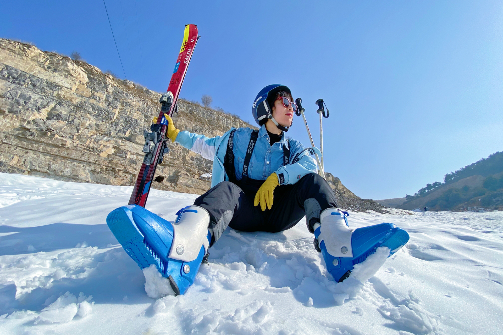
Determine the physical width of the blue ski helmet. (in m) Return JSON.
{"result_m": 0.27}

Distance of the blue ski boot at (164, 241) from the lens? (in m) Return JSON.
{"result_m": 0.69}

